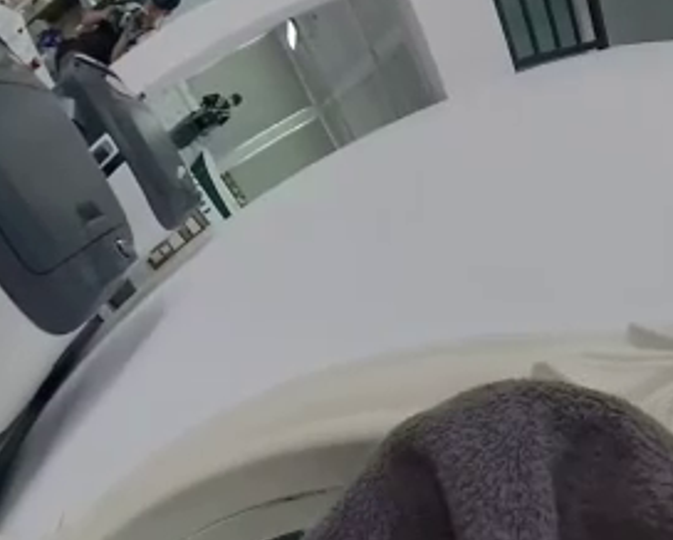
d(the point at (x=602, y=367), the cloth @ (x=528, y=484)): 0.042 metres.
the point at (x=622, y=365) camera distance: 0.082 metres.
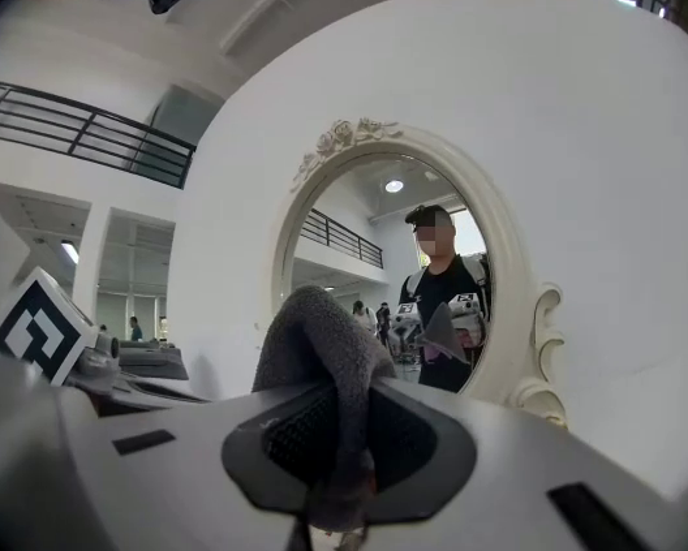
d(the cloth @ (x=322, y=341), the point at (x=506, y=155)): 0.354 metres.
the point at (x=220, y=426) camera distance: 0.050 metres.
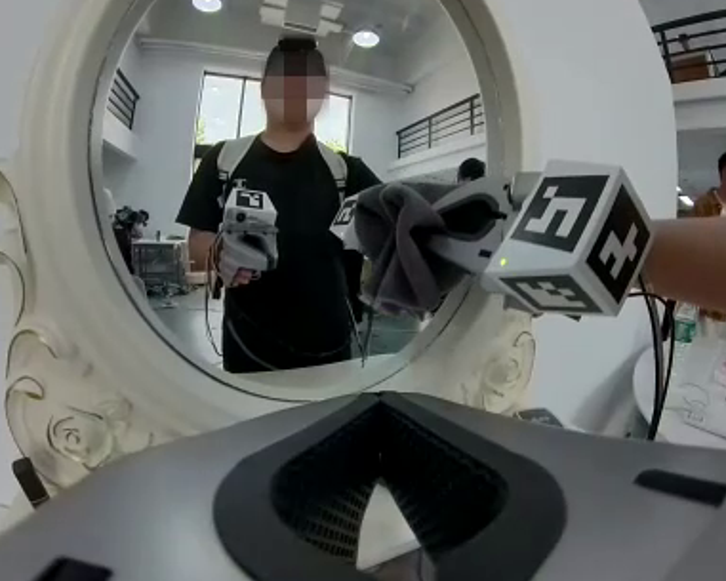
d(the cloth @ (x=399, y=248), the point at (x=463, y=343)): 0.172 metres.
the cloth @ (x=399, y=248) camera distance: 0.256 metres.
